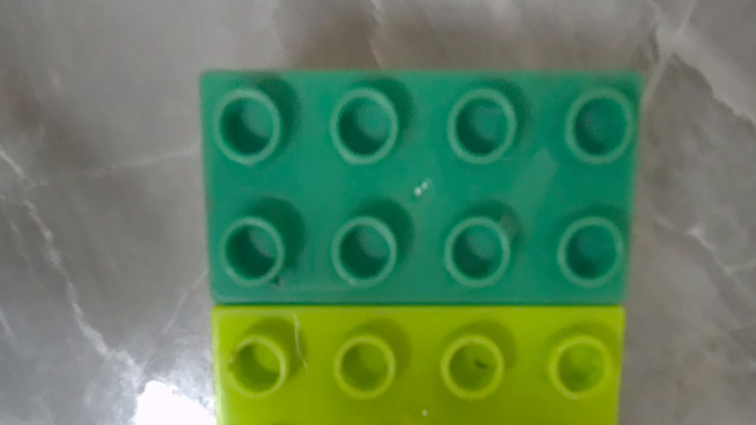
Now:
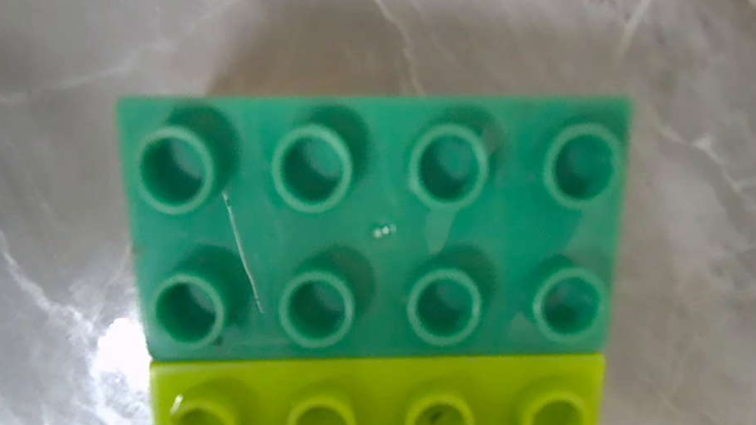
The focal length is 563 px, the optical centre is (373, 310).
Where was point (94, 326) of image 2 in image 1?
[144, 371]
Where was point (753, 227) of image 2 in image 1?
[745, 308]
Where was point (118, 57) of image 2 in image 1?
[185, 141]
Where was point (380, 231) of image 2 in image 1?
moved
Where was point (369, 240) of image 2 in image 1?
moved
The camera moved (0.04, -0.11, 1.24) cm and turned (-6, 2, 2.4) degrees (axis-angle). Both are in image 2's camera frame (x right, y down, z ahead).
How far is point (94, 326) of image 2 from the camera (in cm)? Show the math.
Match in image 1: (144, 371)
Lens distortion: small
With the camera's turn undone = (144, 371) rotated by (6, -2, -2.4) degrees = (124, 322)
Disparity in x = 124 - 94 = 30 px
Pixels from centre = 124 - 373 = -249 px
Depth = (focal length × move right - pixels from centre × move ahead) / disparity = (563 × 0.04 - (-249) × 1.24) / 30 = (22.52 - (-308.76)) / 30 = 331.28 / 30 = 11.0 cm
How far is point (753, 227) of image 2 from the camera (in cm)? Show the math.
Match in image 1: (745, 308)
Lens distortion: small
With the camera's turn undone = (745, 308) rotated by (6, -2, -2.4) degrees = (718, 235)
Disparity in x = 718 - 753 = -35 px
Pixels from centre = 718 - 373 = 345 px
Depth = (focal length × move right - pixels from centre × move ahead) / disparity = (563 × 0.04 - 345 × 1.24) / (-35) = (22.52 - 427.8) / (-35) = -405.28 / (-35) = 11.6 cm
